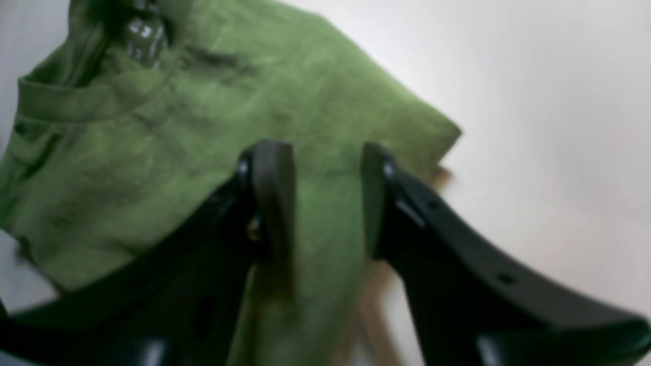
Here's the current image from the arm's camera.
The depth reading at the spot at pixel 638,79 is 0.18 meters.
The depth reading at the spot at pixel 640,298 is 0.14 meters.
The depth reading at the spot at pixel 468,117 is 0.18 meters.
